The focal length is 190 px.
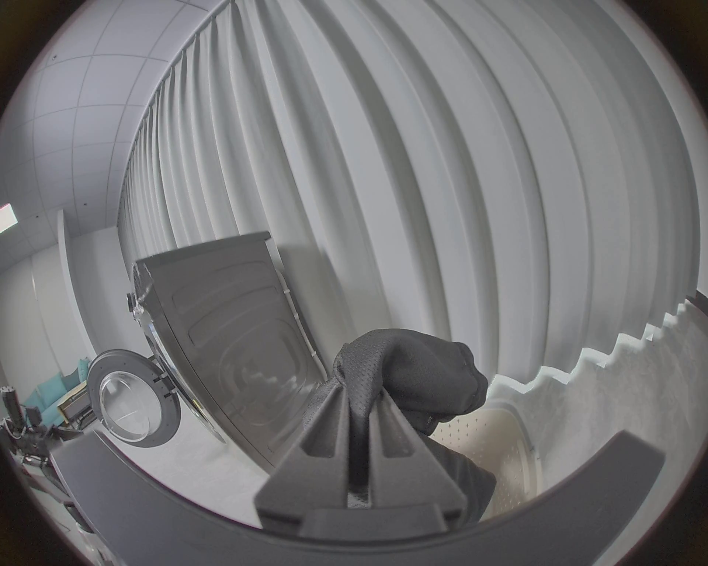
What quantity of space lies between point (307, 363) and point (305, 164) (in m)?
0.695

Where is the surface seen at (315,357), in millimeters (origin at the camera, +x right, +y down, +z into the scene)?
(-146, 284, 681)

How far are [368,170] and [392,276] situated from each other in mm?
372

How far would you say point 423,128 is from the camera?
0.449 m

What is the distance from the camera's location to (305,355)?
0.638 metres

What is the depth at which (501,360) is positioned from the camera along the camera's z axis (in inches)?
23.66

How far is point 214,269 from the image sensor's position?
1.370ft

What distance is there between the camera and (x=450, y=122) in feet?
1.415

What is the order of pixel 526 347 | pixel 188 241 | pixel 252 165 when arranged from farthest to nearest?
pixel 188 241 → pixel 252 165 → pixel 526 347

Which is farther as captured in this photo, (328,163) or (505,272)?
(328,163)

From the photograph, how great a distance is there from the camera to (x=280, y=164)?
0.671 m

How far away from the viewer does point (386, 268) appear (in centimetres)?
68.7

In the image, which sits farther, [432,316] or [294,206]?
[294,206]

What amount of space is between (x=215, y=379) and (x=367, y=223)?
0.655 m

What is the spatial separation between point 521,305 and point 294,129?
98.1 cm

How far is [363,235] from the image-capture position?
678mm

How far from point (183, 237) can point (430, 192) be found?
1519 mm

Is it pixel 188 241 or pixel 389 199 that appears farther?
pixel 188 241

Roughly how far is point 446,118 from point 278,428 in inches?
41.05

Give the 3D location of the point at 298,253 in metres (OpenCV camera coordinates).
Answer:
(-0.219, -0.111, 0.738)

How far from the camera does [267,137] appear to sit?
63.4 cm

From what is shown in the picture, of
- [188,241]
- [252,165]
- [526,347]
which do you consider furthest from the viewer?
[188,241]

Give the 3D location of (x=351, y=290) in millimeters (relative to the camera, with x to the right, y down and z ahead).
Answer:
(-11, 33, 685)
